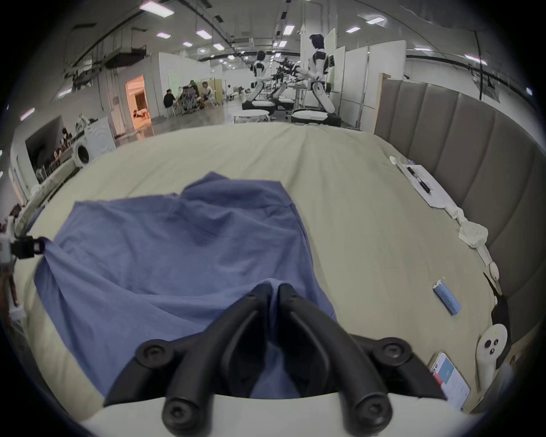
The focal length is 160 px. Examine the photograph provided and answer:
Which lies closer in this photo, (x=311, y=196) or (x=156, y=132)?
(x=311, y=196)

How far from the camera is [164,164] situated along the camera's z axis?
14.95 inches

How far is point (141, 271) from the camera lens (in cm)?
14.3

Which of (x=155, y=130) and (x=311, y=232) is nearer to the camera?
(x=311, y=232)

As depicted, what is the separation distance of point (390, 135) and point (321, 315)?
85.7cm

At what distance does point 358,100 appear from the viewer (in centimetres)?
227.0

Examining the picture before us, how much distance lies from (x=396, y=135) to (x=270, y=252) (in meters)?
0.78

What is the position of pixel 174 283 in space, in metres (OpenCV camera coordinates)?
(-0.103, 0.067, 0.141)

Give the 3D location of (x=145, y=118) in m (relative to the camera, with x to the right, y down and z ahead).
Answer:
(-5.484, -4.320, 4.602)

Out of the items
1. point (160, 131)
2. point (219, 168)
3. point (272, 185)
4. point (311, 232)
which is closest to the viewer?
point (311, 232)

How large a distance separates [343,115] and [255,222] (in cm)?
398.7

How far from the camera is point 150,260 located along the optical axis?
0.16 m

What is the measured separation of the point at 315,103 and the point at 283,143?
185.08 inches

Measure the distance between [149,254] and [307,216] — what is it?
0.22 meters

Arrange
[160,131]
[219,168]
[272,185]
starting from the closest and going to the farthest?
[272,185] < [219,168] < [160,131]

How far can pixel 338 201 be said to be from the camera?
10.27 inches

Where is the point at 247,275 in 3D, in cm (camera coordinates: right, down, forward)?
(-2.5, 5.6, 15.2)

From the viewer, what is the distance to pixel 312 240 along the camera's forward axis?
0.20 m

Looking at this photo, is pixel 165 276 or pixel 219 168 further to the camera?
pixel 219 168

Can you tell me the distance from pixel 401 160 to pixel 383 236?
17.68 inches

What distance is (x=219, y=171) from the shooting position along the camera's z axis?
12.98 inches

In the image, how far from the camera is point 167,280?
0.465ft

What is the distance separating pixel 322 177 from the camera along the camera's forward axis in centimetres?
31.7
